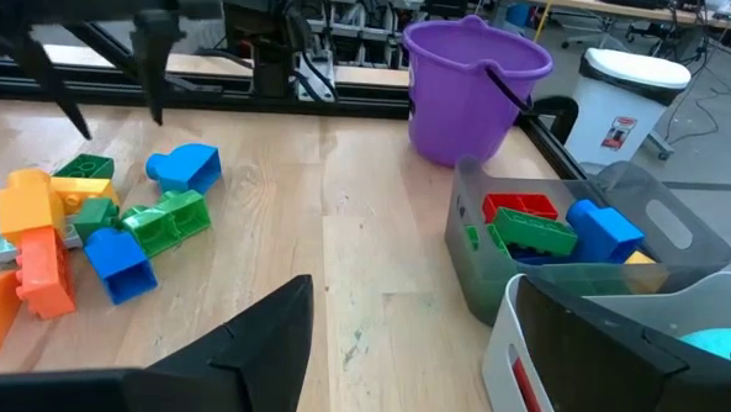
Relative to the end effector, the blue brick at pixel <116, 257> falls on the left.
The side offset from the fingertips to the orange brick at pixel <46, 290> works out to 0.232 m to the left.
The lateral shift required before the jaws line up with the green brick at pixel <533, 232> is 0.116 m to the right.
The along-axis distance from the fingertips to the orange brick at pixel <46, 290> works out to 0.134 m.
From the viewpoint of this photo, the green brick at pixel <533, 232> is 0.333 m away.
The scene depth at the blue brick at pixel <116, 257> is 0.284 m.
